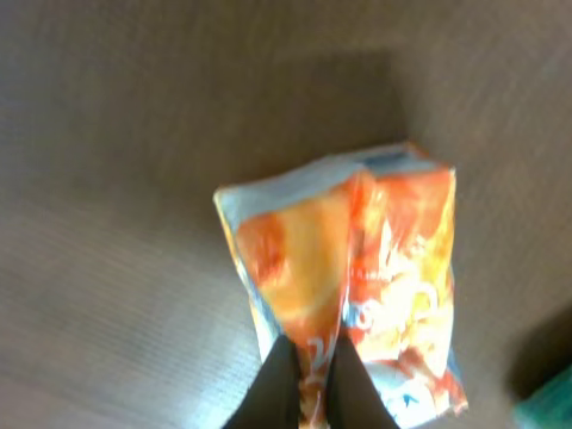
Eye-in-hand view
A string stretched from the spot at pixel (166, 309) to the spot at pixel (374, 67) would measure 0.086 meters.
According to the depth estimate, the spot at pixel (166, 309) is 0.111 meters from the camera.
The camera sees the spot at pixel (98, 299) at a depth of 0.107 meters.
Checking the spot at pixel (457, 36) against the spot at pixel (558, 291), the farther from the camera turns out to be the spot at pixel (558, 291).
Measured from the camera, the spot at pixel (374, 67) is 0.097 meters away.
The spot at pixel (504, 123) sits 0.107 meters from the camera.
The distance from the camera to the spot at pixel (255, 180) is 0.102 meters.
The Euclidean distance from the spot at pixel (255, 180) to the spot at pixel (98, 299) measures 0.053 meters.
